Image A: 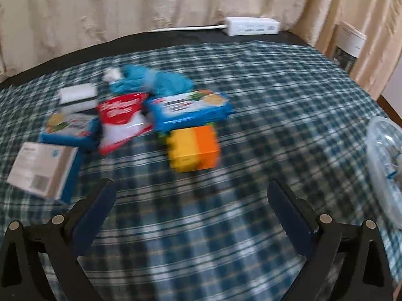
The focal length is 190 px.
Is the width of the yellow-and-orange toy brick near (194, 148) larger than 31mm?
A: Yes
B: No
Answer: A
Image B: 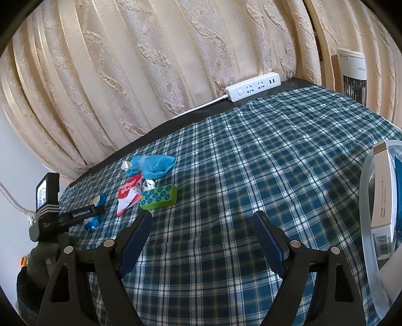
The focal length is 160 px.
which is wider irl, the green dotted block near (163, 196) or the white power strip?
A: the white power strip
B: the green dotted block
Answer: A
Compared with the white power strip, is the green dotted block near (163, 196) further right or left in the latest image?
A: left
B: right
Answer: A
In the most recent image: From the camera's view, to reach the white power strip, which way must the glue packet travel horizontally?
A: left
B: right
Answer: B
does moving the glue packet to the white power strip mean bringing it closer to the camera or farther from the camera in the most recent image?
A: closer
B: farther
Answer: B
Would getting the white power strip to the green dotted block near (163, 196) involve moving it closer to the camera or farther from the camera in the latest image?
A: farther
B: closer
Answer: B
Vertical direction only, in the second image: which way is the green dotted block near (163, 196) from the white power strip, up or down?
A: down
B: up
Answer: A
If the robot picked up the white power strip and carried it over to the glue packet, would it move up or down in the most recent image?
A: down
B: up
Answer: A
